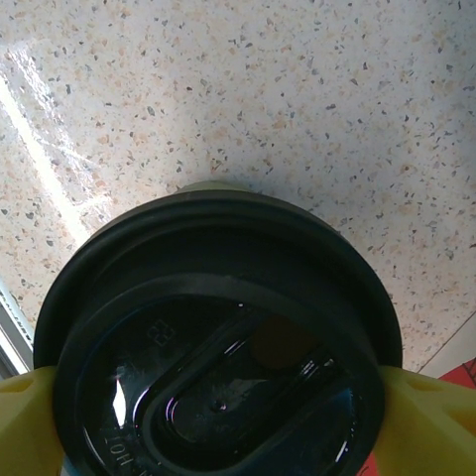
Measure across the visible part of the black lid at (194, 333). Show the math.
Actual span: about 8.2 cm
Edges: (36, 334), (397, 332)
Span in the image = sqrt((397 - 36)^2 + (334 - 332)^2) = 361 px
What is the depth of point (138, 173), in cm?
18.7
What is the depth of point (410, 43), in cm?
16.8
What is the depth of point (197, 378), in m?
0.079
